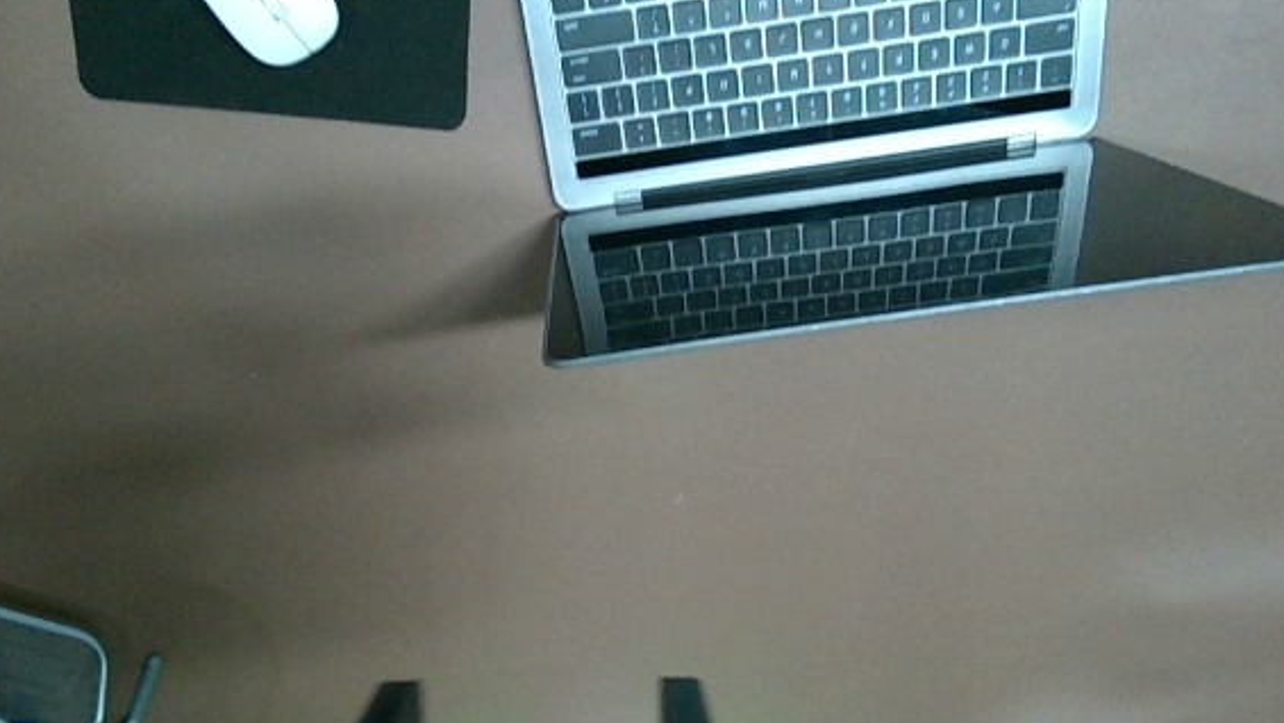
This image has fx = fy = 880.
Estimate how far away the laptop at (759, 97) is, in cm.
48.0
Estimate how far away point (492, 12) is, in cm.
45.8
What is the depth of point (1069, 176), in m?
0.431
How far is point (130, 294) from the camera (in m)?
0.516
